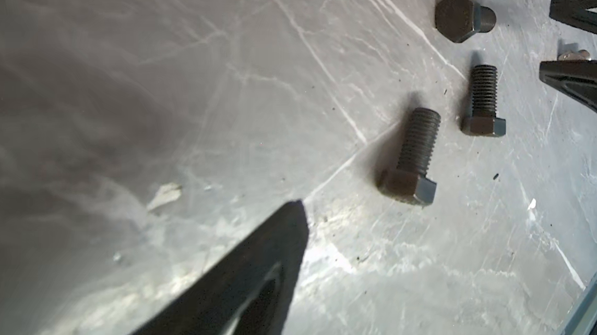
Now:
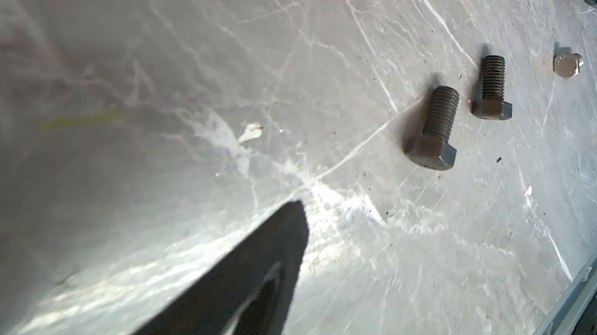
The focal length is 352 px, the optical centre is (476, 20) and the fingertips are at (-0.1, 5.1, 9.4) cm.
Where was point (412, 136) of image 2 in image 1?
[385, 169]
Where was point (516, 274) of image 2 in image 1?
[520, 295]
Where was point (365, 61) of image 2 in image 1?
[320, 90]
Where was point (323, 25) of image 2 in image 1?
[261, 55]
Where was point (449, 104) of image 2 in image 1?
[428, 129]
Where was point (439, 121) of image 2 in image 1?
[416, 151]
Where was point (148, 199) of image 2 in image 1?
[18, 301]
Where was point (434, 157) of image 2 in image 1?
[408, 195]
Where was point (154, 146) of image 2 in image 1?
[20, 235]
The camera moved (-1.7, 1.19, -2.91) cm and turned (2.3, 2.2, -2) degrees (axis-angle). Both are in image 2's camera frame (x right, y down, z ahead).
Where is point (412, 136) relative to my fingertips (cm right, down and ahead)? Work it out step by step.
In image 1: (385, 169)
Lens distortion: small
Without the rotation = (385, 169) rotated by (-2.3, -2.2, 2) degrees = (363, 184)
Shift in x = 363 - 412 = -49 px
Pixels from centre = 363 - 476 = -113 px
Depth = (focal length · move right - pixels from centre · move ahead) / shift = (352 · (-1.7) - (-113) · (-2.91)) / (-49) = (-598.4 - 328.83) / (-49) = -927.23 / (-49) = 18.9 cm
Right of the camera ≈ -3.4 cm
Down from the camera ≈ 5.8 cm
From the fingertips = (right, down, depth) - fingertips = (-3.4, 5.8, 18.9) - (-0.1, 5.1, 9.4) = (-3.3, 0.7, 9.5) cm
Would closing now pinch that exact spot? no
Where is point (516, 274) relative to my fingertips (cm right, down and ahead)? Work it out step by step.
In image 1: (520, 295)
Lens distortion: small
Without the rotation = (520, 295) rotated by (-2.3, -2.2, 2) degrees = (497, 319)
Shift in y = 319 - 274 = 45 px
Pixels from centre = 319 - 20 = 299 px
Depth = (focal length · move down - pixels from centre · move ahead) / shift = (352 · 1.19 - 299 · (-2.91)) / 45 = (418.88 - (-870.09)) / 45 = 1288.97 / 45 = 28.6 cm
Right of the camera ≈ 3.3 cm
Down from the camera ≈ 19.3 cm
From the fingertips = (right, down, depth) - fingertips = (3.3, 19.3, 28.6) - (-0.1, 5.1, 9.4) = (3.4, 14.2, 19.2) cm
Would closing now pinch that exact spot? no
